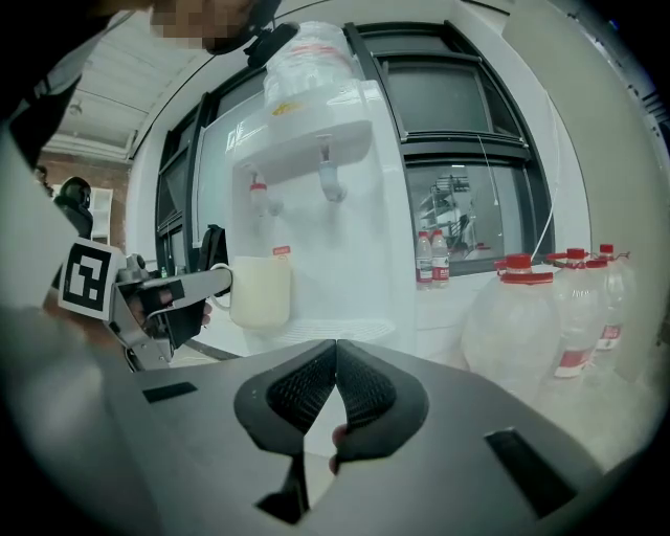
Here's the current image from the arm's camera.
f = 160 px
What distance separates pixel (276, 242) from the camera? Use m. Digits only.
0.258
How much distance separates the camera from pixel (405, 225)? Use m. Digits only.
0.185
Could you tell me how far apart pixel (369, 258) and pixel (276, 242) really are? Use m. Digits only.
0.154
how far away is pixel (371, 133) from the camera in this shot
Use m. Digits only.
0.184
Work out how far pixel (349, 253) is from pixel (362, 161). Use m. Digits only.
0.140
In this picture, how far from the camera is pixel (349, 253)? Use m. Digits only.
0.231
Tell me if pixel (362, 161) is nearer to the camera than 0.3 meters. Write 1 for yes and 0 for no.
1
